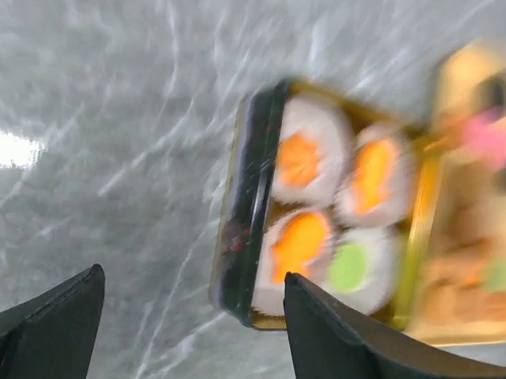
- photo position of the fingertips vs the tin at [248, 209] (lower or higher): lower
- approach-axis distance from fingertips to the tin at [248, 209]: 102 millimetres
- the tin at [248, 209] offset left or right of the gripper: 32 millimetres to the right
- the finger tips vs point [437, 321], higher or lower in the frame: higher
